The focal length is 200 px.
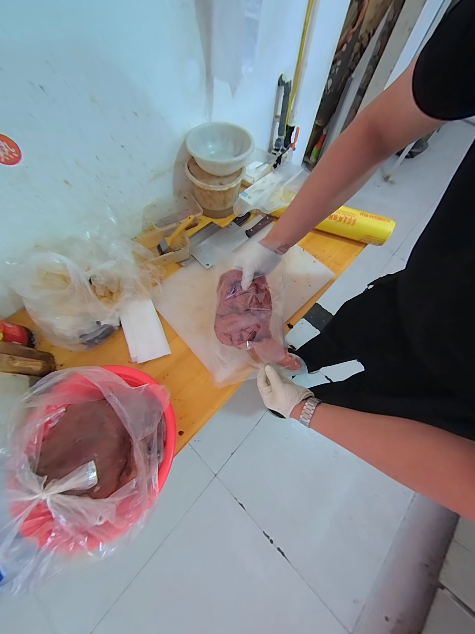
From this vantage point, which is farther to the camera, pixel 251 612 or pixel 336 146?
pixel 251 612

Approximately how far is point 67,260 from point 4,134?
0.794ft

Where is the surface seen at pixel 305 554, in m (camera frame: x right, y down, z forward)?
(0.314, 1.097, 0.929)

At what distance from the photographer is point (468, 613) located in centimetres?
69.5

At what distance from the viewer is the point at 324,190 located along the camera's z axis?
37.0cm

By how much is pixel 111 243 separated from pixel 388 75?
2.132 metres

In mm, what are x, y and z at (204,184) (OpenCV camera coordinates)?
(-97, -397, 602)

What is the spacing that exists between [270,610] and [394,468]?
1.149 meters

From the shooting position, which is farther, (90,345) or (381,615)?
(381,615)

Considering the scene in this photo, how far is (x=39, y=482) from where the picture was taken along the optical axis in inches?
11.84

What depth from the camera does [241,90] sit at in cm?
61.4

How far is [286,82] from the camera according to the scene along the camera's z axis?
2.430 feet

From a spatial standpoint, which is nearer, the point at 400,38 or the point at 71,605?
the point at 71,605

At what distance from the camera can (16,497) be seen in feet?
0.944

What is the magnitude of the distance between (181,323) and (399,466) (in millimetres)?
520

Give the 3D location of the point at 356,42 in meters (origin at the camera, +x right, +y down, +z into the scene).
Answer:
(0.796, -1.840, 1.349)

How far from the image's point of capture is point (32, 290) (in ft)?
1.356

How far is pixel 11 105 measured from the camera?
34.9cm

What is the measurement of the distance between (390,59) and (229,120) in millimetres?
1522

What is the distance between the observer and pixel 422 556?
3.069 ft

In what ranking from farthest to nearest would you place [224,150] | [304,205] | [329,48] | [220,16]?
[329,48] → [224,150] → [220,16] → [304,205]

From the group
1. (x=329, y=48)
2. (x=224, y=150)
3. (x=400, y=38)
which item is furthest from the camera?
(x=400, y=38)

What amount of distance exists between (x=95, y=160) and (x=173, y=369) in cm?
54.2
